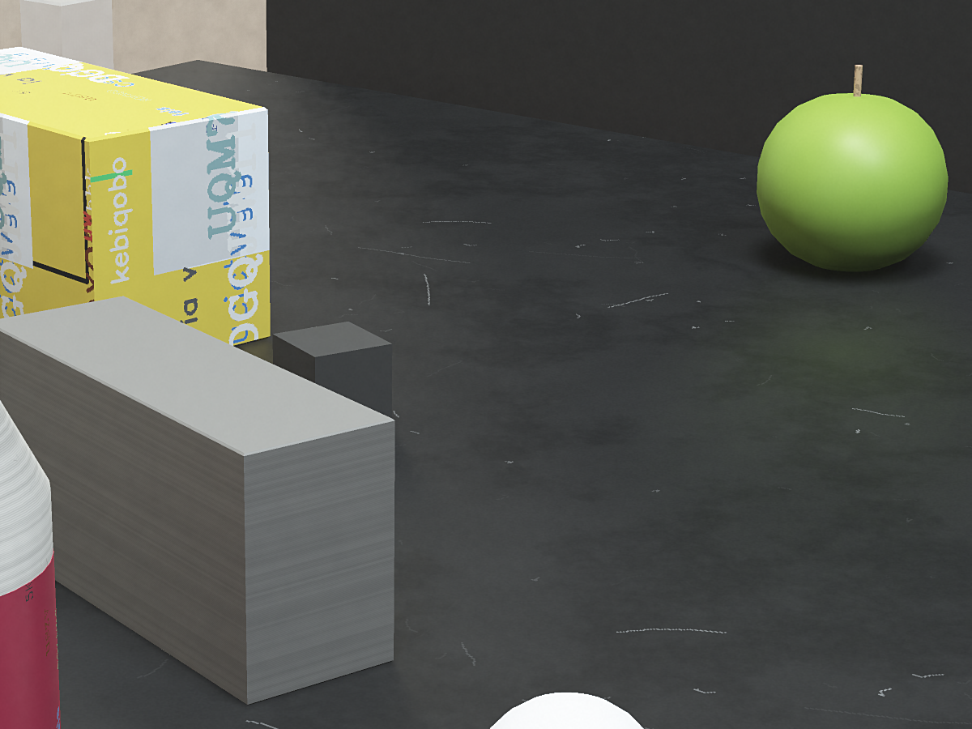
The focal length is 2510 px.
What's the depth to the spot at pixel (x=150, y=210) in cm?
70.8 centimeters.
hey which is further back, the block located at (x=208, y=495) or the spot at pixel (x=329, y=111)
The spot at pixel (x=329, y=111).
So how far away from us is the box located at (x=132, y=196) in this picture in cm?
70.3 centimeters.
Depth reading at the spot at pixel (x=636, y=339) in cm?
75.7 centimeters.
distance from camera to the spot at pixel (x=145, y=324) in cm?
57.8 centimeters.
